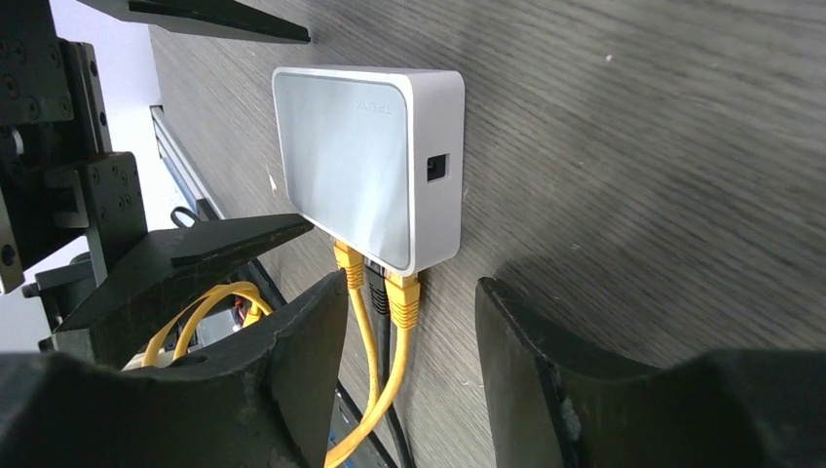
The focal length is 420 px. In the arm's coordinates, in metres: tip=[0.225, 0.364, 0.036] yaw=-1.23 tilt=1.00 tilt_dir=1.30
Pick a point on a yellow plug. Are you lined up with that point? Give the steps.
Yellow plug: at (405, 297)
Going straight down, the gripper lands at: (418, 279)
Error right in the picture ≈ -0.013 m
Error up in the picture ≈ -0.016 m
Picture right, in the arm's axes = (cos(yaw), sin(yaw)) = (cos(-1.23), sin(-1.23)) = (0.334, -0.942)
Picture up, in the arm's axes = (-sin(yaw), cos(yaw)) = (0.942, 0.334)
Move = error right · picture right + error up · picture up = -0.013 · (0.334, -0.942) + (-0.016) · (0.942, 0.334) = (-0.019, 0.007) m
Goal = tip + move = (0.225, 0.364) + (-0.019, 0.007) = (0.206, 0.371) m
Distance to move = √((-0.019)² + 0.007²) = 0.02025 m
Lined up (within 0.02 m)? 0.02025 ≥ 0.02, so no
